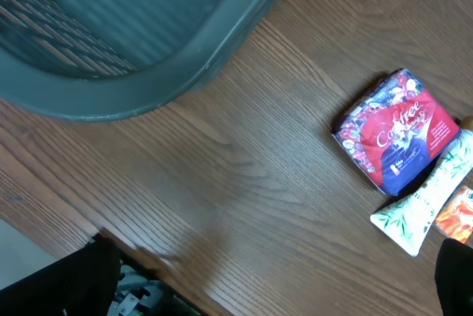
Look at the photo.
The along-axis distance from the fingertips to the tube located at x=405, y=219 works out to 25.1cm.
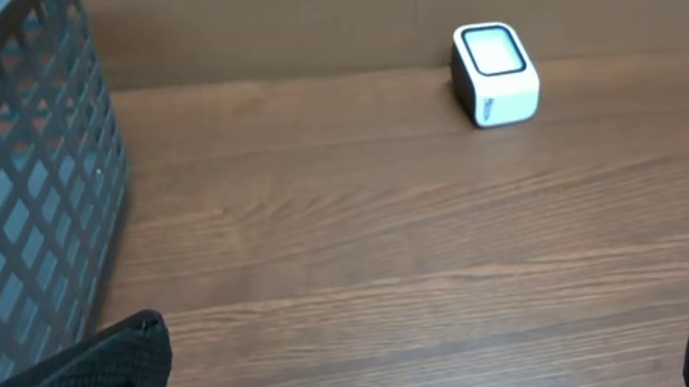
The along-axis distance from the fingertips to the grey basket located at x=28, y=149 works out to 20.9cm.
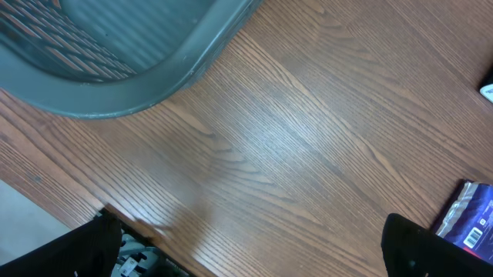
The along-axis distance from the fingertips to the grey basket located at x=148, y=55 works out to 34.0cm.
